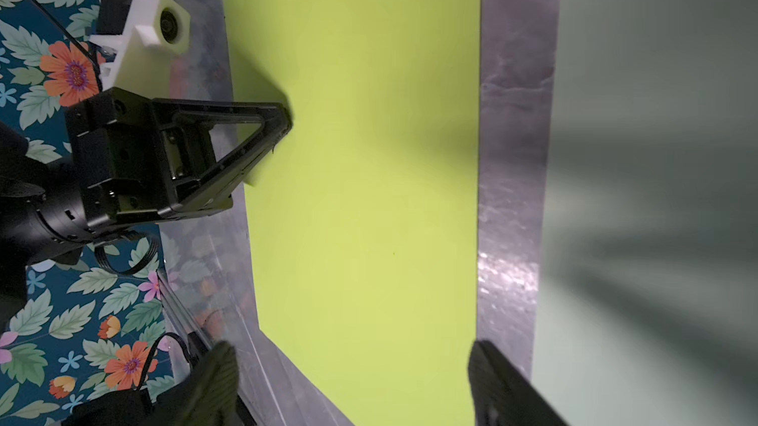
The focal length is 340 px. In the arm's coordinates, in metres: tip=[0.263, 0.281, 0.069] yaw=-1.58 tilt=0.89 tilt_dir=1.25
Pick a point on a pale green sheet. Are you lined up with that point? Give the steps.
Pale green sheet: at (681, 81)
Spot straight below the gripper: (345, 359)
Offset right in the picture ≈ 0.050 m
Offset up in the picture ≈ 0.071 m
Picture right, in the arm's axes = (cos(yaw), sin(yaw)) = (cos(-1.58), sin(-1.58)) = (-0.009, -1.000)
Picture up, in the arm's axes = (-sin(yaw), cos(yaw)) = (1.000, -0.009)
Move = offset right * picture right + offset up * picture up = 0.050 * (-0.009, -1.000) + 0.071 * (1.000, -0.009) = (0.071, -0.051) m
New position = tip + move = (0.263, 0.281) + (0.071, -0.051) = (0.334, 0.230) m
Distance to move = sqrt(0.071^2 + (-0.051)^2) = 0.087 m
Lined up (within 0.02 m)? 0.087 >= 0.02, so no
